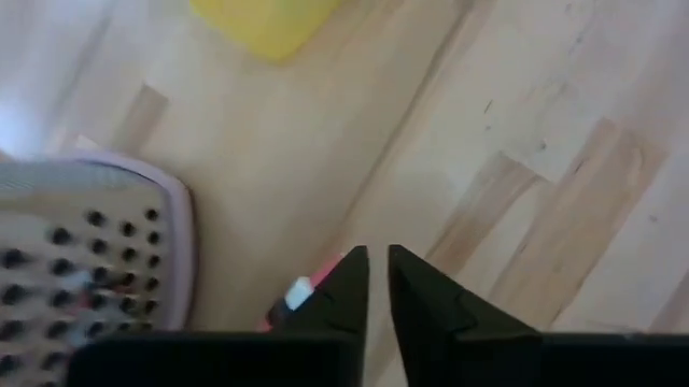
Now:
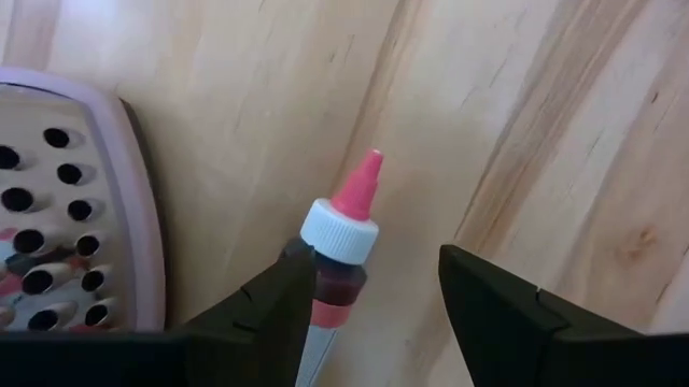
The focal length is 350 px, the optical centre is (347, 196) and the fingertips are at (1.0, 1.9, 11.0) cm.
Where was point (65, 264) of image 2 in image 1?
[111, 291]
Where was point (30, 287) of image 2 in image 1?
[93, 305]
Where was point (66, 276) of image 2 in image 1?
[111, 299]
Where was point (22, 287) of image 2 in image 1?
[90, 305]
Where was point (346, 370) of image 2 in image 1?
out of view
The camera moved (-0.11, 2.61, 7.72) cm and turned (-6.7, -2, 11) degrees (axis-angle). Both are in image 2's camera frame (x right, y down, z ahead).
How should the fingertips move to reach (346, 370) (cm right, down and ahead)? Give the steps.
Same point in image 1: out of view, so can't triangulate
Depth by eye ≈ 15.7 cm
Right of the camera = (x - centre x) · depth / focal length = (346 - 347) · 15.7 / 350 = 0.0 cm
Down from the camera = (y - centre y) · depth / focal length = (370 - 196) · 15.7 / 350 = 7.8 cm
Offset = (right, down, depth) - fingertips = (0.0, 7.8, 15.7) - (1.0, 1.9, 11.0) = (-1.0, 5.9, 4.7) cm
Would the fingertips close on that exact spot? no
